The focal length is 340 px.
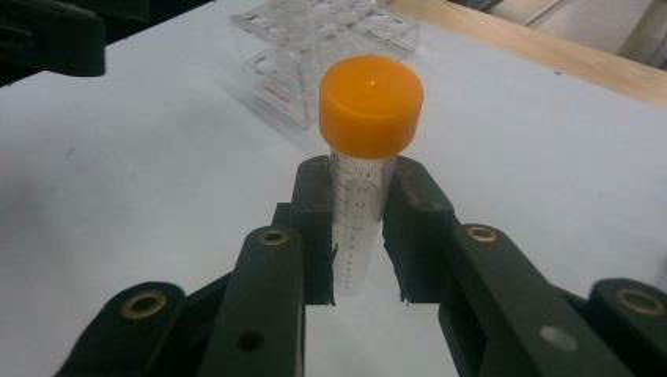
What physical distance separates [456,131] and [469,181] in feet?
0.171

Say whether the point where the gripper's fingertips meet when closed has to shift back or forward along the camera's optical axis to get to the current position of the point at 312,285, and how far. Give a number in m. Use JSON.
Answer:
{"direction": "back", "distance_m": 0.034}

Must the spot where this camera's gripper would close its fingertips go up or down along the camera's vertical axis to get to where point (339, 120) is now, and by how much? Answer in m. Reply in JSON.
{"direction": "up", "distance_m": 0.018}

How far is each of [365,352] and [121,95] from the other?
326mm

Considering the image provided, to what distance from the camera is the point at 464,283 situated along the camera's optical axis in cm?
6.6

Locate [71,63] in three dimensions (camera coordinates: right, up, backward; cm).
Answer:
(-9.8, 4.7, -12.7)

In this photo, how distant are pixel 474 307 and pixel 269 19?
26.5 cm

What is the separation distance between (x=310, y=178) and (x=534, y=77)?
12.28 inches

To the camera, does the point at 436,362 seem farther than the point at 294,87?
No

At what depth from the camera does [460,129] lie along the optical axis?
10.97 inches

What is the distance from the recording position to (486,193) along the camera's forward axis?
239 millimetres

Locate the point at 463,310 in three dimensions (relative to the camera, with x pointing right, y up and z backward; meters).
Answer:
(0.027, -0.025, -0.071)

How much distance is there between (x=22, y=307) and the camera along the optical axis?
20.7cm

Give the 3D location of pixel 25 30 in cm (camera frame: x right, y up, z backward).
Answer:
(-10.7, 5.5, -11.8)

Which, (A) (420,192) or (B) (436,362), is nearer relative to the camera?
(A) (420,192)

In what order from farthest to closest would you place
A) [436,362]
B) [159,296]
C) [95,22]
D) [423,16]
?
[423,16] > [436,362] > [95,22] > [159,296]

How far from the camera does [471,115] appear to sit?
288 millimetres

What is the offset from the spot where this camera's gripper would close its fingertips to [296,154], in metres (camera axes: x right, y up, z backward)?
(-0.038, 0.033, -0.160)

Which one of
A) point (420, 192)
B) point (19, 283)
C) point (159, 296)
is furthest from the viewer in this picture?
point (19, 283)

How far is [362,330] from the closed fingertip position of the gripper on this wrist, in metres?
0.105

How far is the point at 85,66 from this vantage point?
0.131 m

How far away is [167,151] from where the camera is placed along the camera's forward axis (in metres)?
0.283

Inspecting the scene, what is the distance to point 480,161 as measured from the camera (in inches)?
10.11

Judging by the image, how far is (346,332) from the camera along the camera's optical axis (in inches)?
7.42

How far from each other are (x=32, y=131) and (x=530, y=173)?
423 millimetres

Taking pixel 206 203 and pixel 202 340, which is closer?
pixel 202 340

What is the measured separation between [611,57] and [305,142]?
34.5 cm
